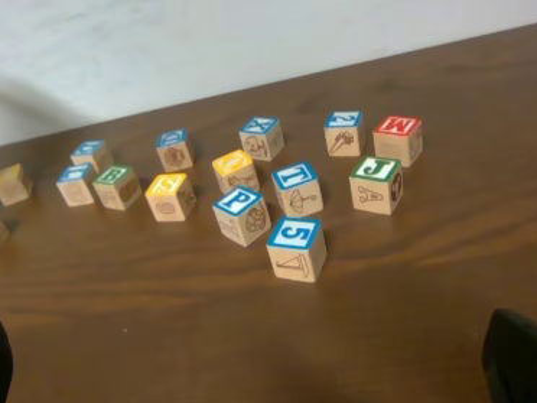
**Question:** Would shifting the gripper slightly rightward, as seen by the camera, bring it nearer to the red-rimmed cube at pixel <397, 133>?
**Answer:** Yes

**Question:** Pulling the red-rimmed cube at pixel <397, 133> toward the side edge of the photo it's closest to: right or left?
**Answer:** Right

